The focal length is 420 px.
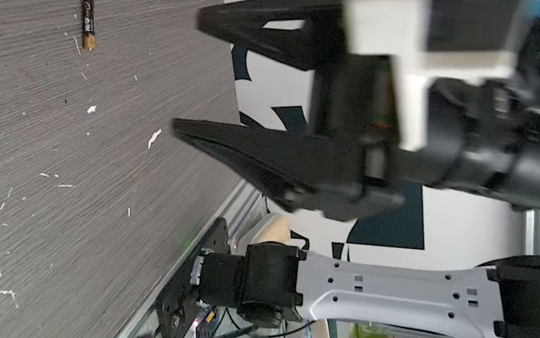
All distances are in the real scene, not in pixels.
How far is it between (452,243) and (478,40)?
2.429 ft

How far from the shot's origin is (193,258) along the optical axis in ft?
1.853

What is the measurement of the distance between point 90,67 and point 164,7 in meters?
0.166

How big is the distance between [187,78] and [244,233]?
30.1 cm

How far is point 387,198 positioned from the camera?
7.64 inches

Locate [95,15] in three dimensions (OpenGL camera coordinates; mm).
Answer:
(-169, 139, -373)

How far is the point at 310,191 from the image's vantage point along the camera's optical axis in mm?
196

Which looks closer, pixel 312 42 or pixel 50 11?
pixel 312 42

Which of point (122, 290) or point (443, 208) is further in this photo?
point (443, 208)

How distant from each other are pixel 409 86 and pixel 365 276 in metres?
0.348

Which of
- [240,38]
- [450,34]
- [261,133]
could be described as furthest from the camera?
[240,38]

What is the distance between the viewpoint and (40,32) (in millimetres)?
311

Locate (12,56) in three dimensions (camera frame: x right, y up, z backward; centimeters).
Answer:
(-19.6, 8.1, -28.6)

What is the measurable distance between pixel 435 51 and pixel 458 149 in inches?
3.30

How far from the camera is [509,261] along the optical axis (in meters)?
0.464

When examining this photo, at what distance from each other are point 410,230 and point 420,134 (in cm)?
65.8

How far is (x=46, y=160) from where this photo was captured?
1.060ft

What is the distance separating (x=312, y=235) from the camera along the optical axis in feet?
2.889

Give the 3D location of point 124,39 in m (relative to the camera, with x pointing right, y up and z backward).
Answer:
(-0.157, 0.131, -0.421)

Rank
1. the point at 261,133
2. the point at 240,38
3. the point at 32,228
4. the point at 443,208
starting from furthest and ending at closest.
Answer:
1. the point at 443,208
2. the point at 32,228
3. the point at 240,38
4. the point at 261,133

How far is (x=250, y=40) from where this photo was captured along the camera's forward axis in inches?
9.06

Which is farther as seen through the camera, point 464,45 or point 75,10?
point 75,10

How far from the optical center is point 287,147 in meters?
0.188
